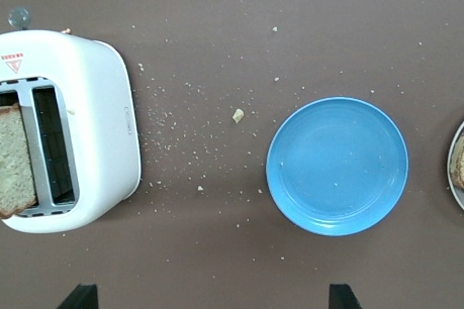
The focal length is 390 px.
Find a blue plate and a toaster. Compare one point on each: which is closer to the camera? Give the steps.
Blue plate: at (336, 166), depth ≈ 56.3 cm
Toaster: at (67, 80), depth ≈ 40.6 cm
Compare the depths: 40.6 < 56.3
Answer: toaster
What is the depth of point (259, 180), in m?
0.577
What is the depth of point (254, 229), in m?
0.587
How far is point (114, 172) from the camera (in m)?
0.465
